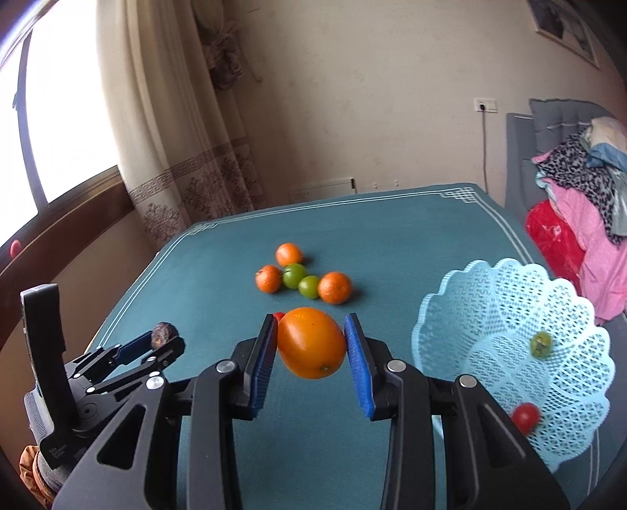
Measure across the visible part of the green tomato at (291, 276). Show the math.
Real span ≈ 3.5 cm
Edges: (285, 285), (301, 264)
Span in pixels = √((301 − 285)² + (285 − 264)²) = 26 px
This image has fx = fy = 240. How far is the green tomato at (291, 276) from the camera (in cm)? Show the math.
Depth = focal length × real span ÷ span in pixels = 240 × 3.5 ÷ 26 = 32.3 cm
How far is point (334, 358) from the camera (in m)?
0.109
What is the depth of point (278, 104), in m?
1.220
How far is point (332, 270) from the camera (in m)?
0.349
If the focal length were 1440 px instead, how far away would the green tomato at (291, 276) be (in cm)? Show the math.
Depth = focal length × real span ÷ span in pixels = 1440 × 3.5 ÷ 26 = 193.8 cm
